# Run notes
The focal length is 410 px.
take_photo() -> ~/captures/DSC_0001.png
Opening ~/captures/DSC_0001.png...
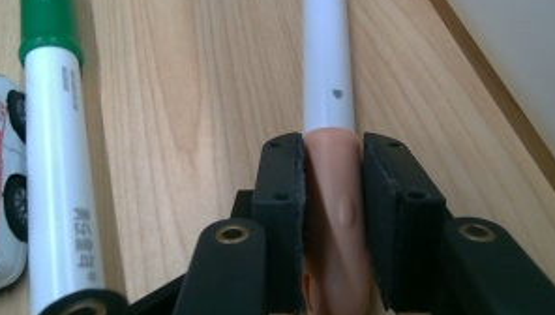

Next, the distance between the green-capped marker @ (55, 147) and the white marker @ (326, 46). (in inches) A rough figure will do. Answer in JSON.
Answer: {"result_in": 3}
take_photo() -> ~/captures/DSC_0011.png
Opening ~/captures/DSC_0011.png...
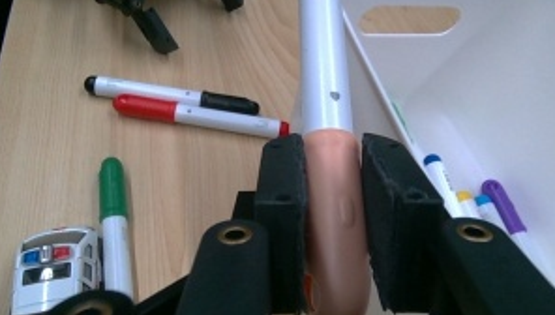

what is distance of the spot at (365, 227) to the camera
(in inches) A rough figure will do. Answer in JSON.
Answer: {"result_in": 4}
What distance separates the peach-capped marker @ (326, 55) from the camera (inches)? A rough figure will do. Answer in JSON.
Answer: {"result_in": 5}
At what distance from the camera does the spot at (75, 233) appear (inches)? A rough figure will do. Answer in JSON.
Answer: {"result_in": 9}
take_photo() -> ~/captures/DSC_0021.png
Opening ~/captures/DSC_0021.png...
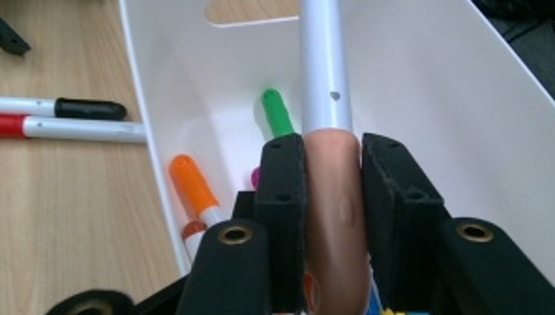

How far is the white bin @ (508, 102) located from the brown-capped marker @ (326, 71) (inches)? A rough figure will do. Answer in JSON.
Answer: {"result_in": 6}
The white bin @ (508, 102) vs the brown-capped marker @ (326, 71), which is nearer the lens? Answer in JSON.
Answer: {"result": "brown-capped marker"}
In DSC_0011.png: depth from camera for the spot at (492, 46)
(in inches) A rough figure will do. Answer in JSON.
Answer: {"result_in": 12}
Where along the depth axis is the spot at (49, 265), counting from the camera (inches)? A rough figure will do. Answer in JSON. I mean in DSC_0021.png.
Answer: {"result_in": 10}
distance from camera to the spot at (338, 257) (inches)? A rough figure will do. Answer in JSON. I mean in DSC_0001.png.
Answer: {"result_in": 3}
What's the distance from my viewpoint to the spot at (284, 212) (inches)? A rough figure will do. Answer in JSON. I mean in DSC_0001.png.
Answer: {"result_in": 3}
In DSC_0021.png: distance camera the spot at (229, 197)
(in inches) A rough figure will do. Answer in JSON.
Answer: {"result_in": 12}
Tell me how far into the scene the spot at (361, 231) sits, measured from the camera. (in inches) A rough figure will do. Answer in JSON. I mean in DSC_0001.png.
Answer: {"result_in": 3}
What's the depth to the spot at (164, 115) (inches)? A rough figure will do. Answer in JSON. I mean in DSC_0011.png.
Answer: {"result_in": 12}
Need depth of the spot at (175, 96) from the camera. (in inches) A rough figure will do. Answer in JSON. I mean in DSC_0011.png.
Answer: {"result_in": 13}
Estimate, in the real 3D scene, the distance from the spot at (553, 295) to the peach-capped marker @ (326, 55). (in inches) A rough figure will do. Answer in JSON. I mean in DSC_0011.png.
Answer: {"result_in": 3}
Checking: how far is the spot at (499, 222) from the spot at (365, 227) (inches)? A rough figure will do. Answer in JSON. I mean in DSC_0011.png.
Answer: {"result_in": 10}
